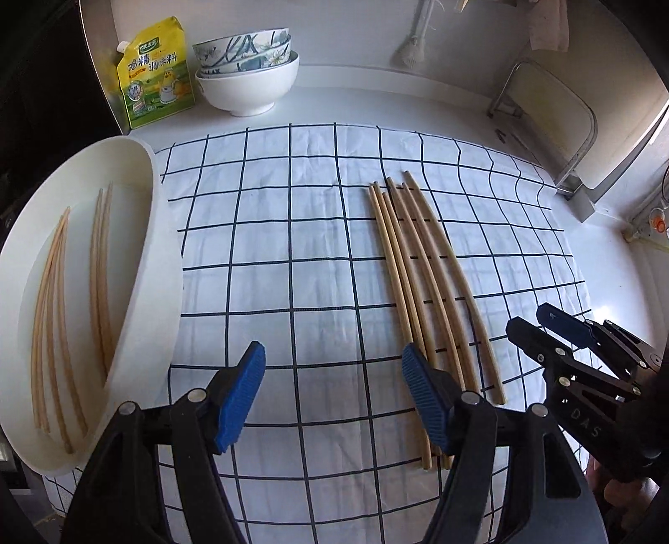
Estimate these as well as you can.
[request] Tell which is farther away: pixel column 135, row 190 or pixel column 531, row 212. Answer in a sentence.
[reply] Comparing how far pixel column 135, row 190 and pixel column 531, row 212 are from the camera, the farther is pixel column 531, row 212.
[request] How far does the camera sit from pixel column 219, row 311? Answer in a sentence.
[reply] The distance between the lens and pixel column 219, row 311 is 0.171 metres.
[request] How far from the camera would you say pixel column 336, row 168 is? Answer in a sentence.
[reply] Looking through the camera, pixel column 336, row 168 is about 0.236 metres away.
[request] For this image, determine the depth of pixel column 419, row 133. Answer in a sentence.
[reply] From where the picture was taken, pixel column 419, row 133 is about 0.241 metres away.
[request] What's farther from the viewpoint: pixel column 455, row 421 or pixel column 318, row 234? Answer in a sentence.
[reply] Measured from the camera, the farther of pixel column 455, row 421 and pixel column 318, row 234 is pixel column 318, row 234.
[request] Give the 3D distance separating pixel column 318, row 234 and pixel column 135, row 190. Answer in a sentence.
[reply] Taking depth into account, pixel column 318, row 234 and pixel column 135, row 190 are 0.188 metres apart.
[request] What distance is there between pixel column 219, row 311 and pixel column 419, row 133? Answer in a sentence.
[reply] The distance of pixel column 219, row 311 from pixel column 419, row 133 is about 0.267 metres.
